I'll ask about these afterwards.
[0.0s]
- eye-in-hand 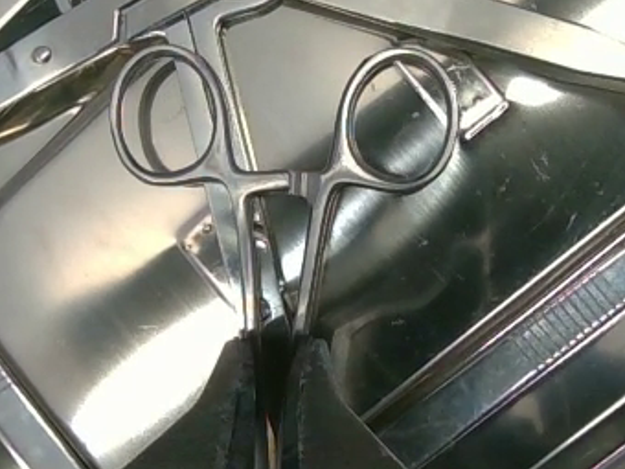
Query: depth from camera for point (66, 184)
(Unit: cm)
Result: 15.4
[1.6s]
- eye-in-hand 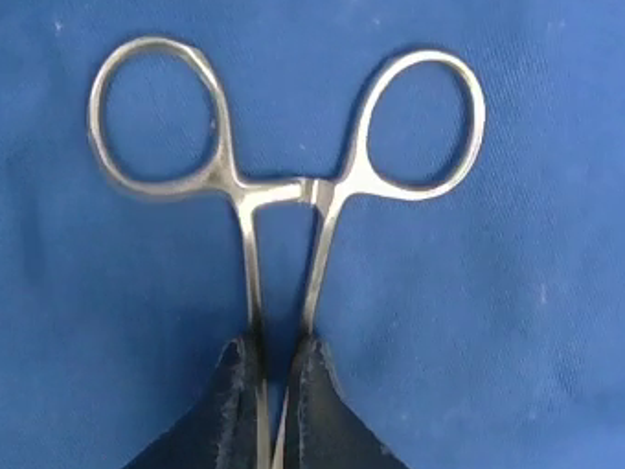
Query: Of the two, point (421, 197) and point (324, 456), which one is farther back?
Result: point (421, 197)
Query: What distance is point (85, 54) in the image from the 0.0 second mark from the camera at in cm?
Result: 14.5
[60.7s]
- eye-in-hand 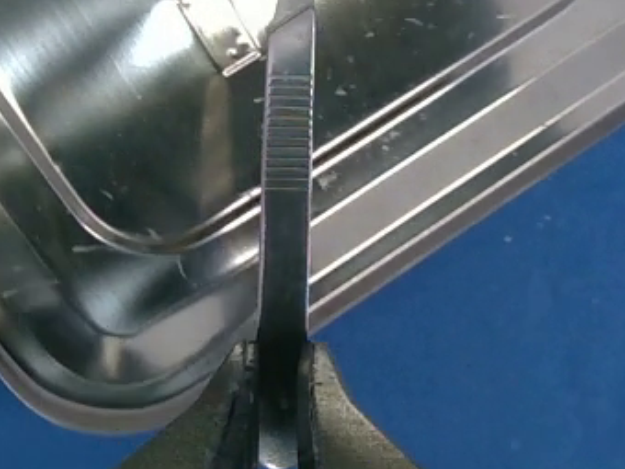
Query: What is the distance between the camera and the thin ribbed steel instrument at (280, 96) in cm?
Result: 14.0
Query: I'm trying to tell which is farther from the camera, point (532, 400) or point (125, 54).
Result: point (532, 400)
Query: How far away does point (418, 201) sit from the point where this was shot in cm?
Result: 20.6
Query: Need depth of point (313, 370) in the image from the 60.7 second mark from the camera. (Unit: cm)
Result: 12.1
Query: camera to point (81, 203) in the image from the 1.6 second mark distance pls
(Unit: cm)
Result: 13.0
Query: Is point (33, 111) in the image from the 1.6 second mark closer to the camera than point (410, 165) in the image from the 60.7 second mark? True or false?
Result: true
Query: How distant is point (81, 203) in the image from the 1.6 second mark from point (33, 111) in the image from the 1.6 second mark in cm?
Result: 1.8
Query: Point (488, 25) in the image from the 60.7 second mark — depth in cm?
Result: 20.0
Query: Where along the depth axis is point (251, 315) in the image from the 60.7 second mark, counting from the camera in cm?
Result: 20.0
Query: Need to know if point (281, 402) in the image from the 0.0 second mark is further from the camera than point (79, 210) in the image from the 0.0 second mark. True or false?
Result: false
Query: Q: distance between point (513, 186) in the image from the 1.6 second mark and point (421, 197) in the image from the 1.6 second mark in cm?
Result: 2.0
